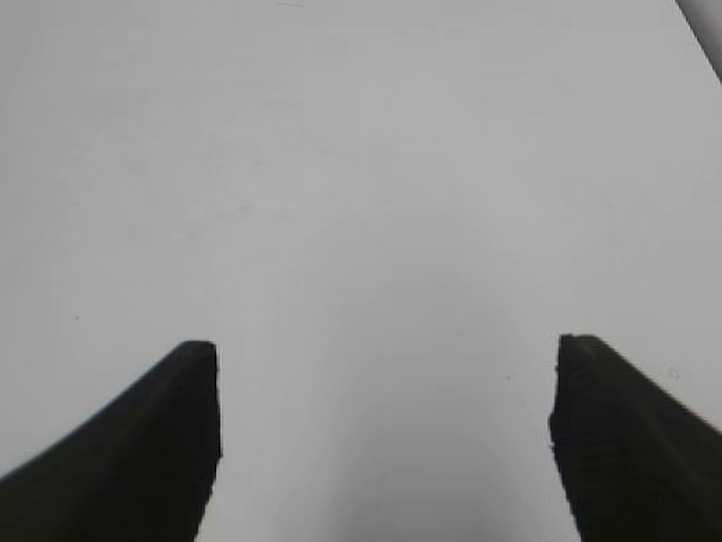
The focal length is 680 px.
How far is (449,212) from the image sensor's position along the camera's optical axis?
17.43 inches

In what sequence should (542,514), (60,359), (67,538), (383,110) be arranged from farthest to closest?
(383,110) → (60,359) → (542,514) → (67,538)

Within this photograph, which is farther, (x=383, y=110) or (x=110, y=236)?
(x=383, y=110)

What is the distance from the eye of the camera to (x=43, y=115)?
495mm

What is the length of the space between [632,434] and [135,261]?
14.96 inches

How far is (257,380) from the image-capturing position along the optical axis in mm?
381

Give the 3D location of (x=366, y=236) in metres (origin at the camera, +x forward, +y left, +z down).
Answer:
(0.433, -0.004, -0.022)

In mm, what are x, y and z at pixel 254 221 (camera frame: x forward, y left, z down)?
(441, 68, -32)

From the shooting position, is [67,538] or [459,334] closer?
[67,538]

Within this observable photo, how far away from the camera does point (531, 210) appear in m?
0.443

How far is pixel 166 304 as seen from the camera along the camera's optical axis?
40.8 cm

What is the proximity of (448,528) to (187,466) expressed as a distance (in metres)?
0.259

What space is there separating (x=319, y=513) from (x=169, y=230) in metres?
0.200

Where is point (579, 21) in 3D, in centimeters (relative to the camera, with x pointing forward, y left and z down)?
(55.0, -18.1, -20.6)

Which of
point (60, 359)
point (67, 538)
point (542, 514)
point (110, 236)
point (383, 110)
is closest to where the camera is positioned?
point (67, 538)

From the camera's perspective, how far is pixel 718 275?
0.413m

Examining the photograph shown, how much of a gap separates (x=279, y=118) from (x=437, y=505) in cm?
28.8

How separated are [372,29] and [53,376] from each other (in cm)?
34.7

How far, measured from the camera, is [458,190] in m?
0.453

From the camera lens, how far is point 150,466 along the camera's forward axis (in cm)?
9.3

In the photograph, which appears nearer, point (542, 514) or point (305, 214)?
point (542, 514)

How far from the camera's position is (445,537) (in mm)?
334

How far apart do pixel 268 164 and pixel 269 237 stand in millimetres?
62
